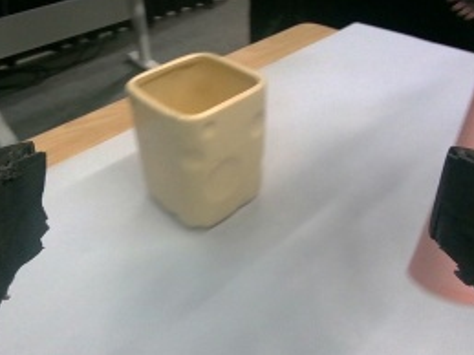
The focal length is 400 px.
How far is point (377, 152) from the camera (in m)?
0.386
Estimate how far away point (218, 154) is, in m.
0.277
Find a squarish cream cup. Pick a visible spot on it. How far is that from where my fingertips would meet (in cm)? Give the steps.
Where the fingertips would meet: at (233, 171), depth ≈ 11.4 cm
Squarish cream cup: at (200, 139), depth ≈ 26.2 cm
Forward = object depth − fingertip depth = 26.2 − 11.4 = 14.8 cm
Right of the fingertips ≈ -0.9 cm
Down from the fingertips ≈ -1.1 cm
Total distance = √(forward² + right² + down²) = √(14.8² + (-0.9)² + (-1.1)²) = 14.9 cm
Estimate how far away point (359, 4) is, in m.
1.048
